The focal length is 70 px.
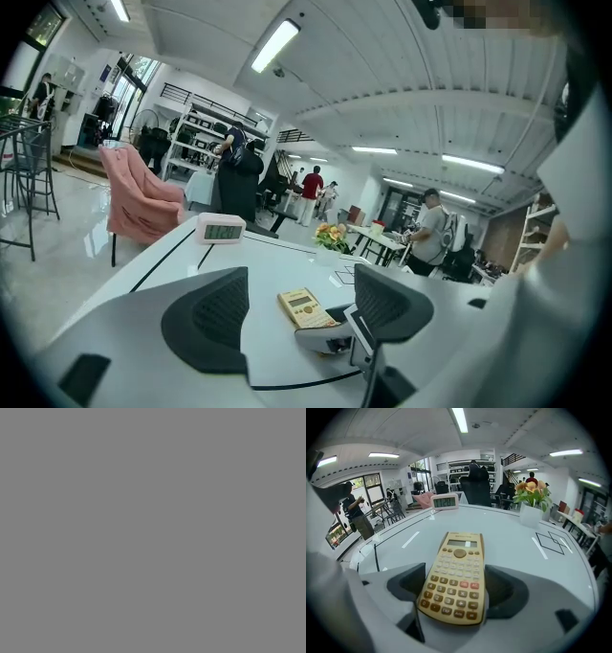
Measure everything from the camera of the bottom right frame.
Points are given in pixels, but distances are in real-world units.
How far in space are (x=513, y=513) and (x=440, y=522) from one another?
318 millimetres

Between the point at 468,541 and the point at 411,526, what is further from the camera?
the point at 411,526

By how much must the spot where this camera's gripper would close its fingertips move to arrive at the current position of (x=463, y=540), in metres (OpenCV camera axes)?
(0.020, -0.036, 0.011)

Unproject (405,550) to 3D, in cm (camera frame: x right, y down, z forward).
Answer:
(-12.0, 4.7, 15.3)

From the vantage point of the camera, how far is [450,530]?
0.207 meters

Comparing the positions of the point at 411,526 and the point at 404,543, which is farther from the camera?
the point at 411,526

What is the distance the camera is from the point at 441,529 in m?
0.213

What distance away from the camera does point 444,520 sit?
0.262 metres

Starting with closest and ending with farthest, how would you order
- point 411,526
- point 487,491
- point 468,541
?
point 468,541
point 411,526
point 487,491

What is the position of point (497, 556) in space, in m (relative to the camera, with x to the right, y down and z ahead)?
(0.081, 0.049, 0.121)

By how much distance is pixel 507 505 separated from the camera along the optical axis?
83.5cm

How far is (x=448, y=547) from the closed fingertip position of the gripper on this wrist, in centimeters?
2.8

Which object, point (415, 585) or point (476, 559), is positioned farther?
point (476, 559)

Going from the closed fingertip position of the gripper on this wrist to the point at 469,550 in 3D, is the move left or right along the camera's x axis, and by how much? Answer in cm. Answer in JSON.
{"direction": "right", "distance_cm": 2.9}

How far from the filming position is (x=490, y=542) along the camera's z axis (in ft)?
0.499

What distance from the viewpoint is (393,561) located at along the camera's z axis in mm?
123

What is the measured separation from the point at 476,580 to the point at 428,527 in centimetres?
21.2

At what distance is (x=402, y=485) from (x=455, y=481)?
3.258m

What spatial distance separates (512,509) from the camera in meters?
2.606

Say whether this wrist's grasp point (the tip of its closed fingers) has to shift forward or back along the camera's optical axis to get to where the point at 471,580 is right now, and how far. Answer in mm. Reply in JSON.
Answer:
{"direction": "back", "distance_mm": 34}

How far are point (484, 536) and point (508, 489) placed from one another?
10.211ft

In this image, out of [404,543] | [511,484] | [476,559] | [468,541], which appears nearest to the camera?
[476,559]

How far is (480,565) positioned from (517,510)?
364.4 centimetres

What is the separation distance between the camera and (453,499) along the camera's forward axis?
0.335 meters

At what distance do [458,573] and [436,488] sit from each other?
3069 mm

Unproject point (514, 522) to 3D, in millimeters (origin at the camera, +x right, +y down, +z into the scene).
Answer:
(210, -30, 213)

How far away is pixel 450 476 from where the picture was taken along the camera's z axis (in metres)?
2.654
